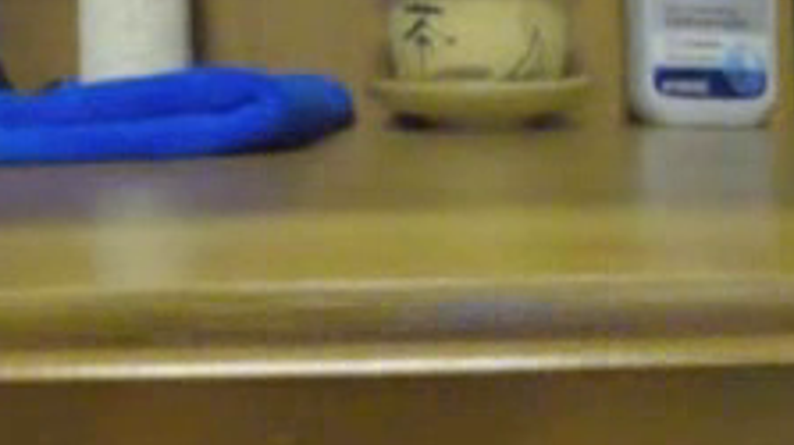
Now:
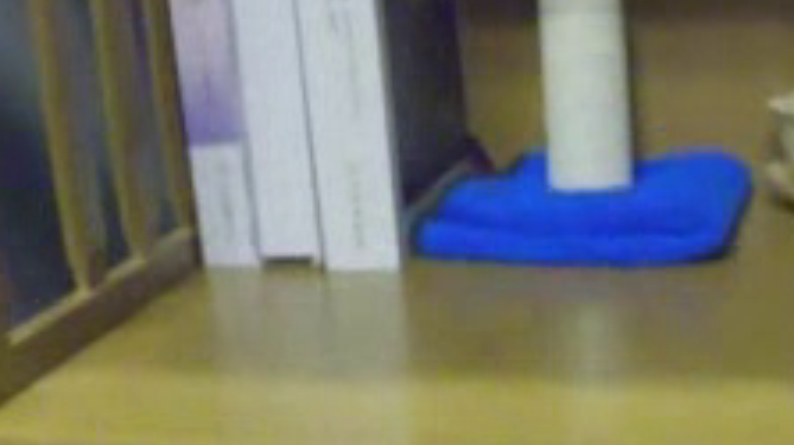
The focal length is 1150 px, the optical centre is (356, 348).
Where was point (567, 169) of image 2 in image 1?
[98, 72]
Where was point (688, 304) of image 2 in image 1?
[214, 178]
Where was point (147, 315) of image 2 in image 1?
out of view
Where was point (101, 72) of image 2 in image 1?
out of view
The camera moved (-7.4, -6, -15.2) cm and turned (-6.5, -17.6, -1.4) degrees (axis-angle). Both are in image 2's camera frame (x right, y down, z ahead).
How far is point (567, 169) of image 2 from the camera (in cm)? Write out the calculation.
Same point in image 1: (98, 72)
Lens distortion: too large to triangulate
Estimated depth: about 57.0 cm
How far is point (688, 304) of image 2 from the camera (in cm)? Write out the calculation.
Same point in image 1: (214, 178)
Lens distortion: too large to triangulate
Estimated depth: about 42.1 cm
